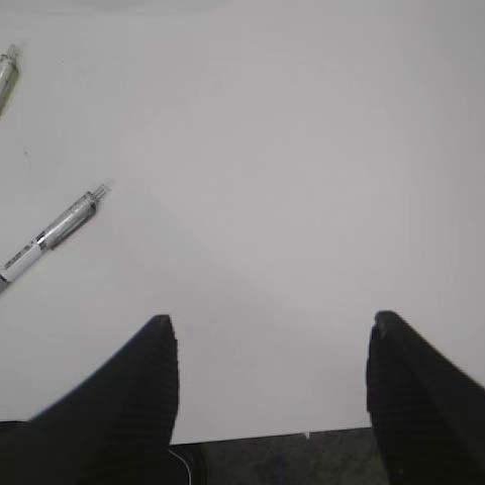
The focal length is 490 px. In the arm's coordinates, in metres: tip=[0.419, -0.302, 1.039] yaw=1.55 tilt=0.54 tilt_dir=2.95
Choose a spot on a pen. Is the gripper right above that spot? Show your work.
Pen: at (82, 211)
Spot straight below the gripper: (229, 292)
Error right in the picture ≈ -0.108 m
Error up in the picture ≈ 0.060 m
Picture right, in the arm's axes = (cos(yaw), sin(yaw)) = (cos(1.55), sin(1.55)) = (0.021, 1.000)
Picture up, in the arm's axes = (-sin(yaw), cos(yaw)) = (-1.000, 0.021)
Move = error right · picture right + error up · picture up = -0.108 · (0.021, 1.000) + 0.060 · (-1.000, 0.021) = (-0.062, -0.107) m
New position = tip + move = (0.419, -0.302) + (-0.062, -0.107) = (0.357, -0.409) m
Length of the move = √((-0.062)² + (-0.107)²) = 0.124 m
Lined up (within 0.02 m)? 0.124 ≥ 0.02, so no
